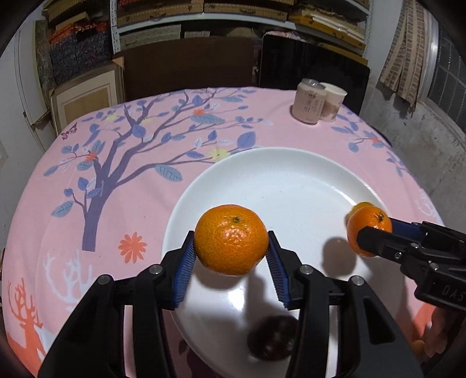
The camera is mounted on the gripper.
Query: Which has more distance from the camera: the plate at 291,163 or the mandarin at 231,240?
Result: The plate.
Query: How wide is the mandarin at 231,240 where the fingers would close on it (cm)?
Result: ~5 cm.
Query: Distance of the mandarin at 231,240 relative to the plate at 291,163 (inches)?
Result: ~6 in.
